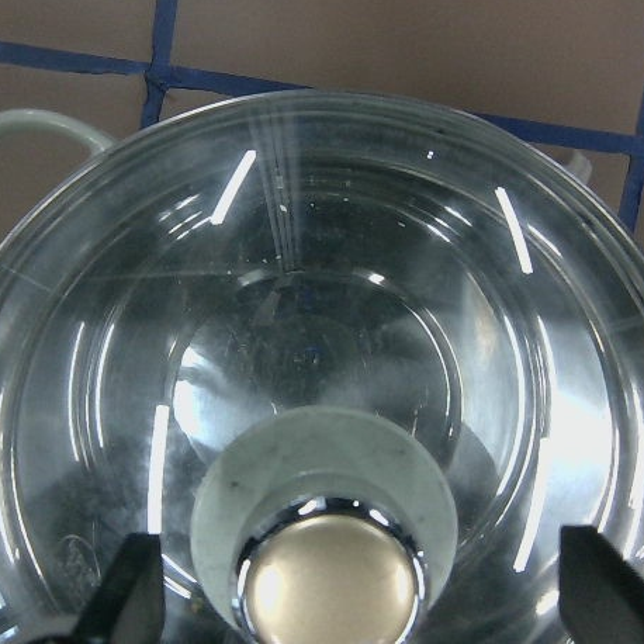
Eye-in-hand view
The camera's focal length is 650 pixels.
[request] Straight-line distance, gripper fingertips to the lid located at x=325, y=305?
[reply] 108 millimetres
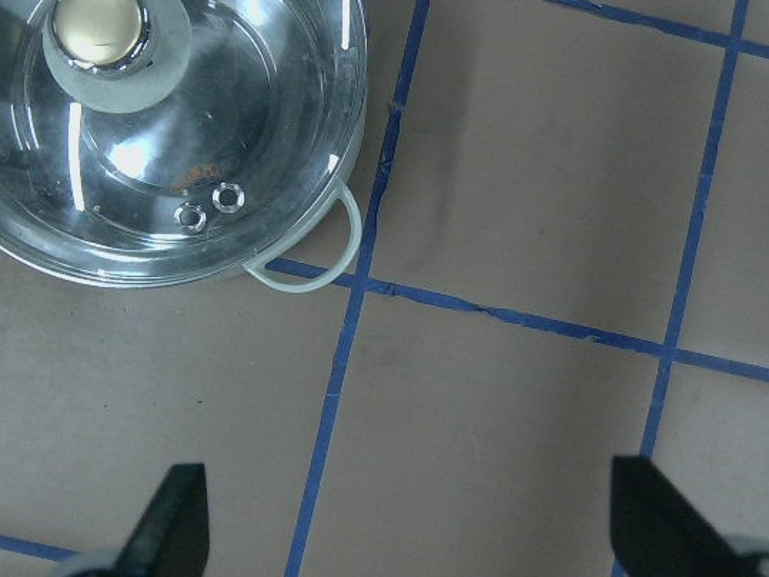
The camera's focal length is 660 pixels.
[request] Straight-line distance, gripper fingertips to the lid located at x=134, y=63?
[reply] 218 millimetres
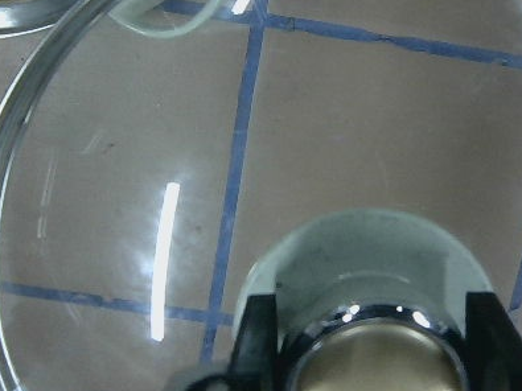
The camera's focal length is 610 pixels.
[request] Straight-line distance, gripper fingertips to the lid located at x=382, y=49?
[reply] 302 millimetres
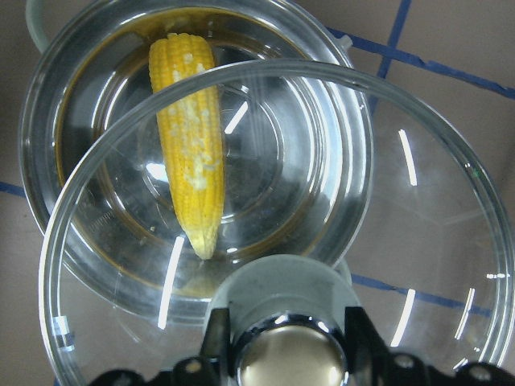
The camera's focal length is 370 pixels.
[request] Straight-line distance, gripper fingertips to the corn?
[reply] 178 millimetres
